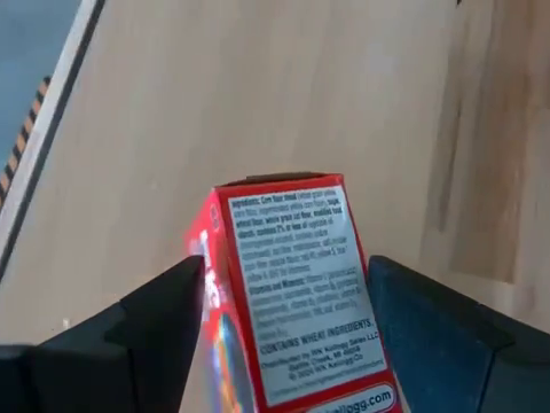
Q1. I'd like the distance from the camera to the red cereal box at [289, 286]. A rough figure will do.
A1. 10 cm

